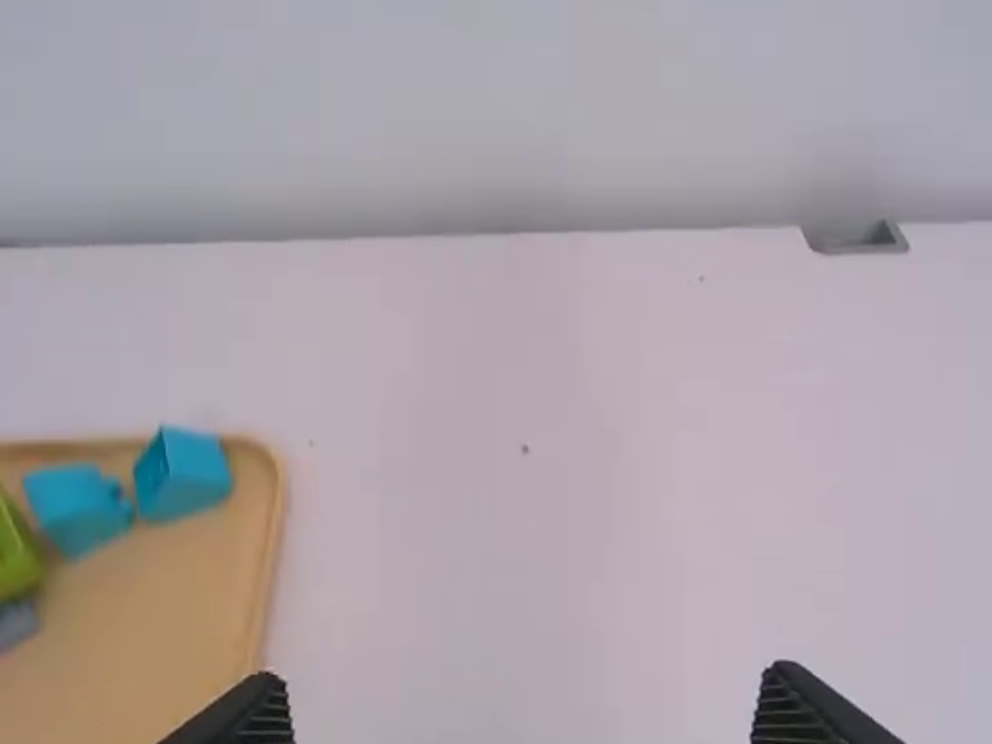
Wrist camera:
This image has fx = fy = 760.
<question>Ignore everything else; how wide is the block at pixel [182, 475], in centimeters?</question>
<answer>Just about 4.3 cm.</answer>
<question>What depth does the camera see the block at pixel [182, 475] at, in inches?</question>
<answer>Close to 13.5 in.</answer>
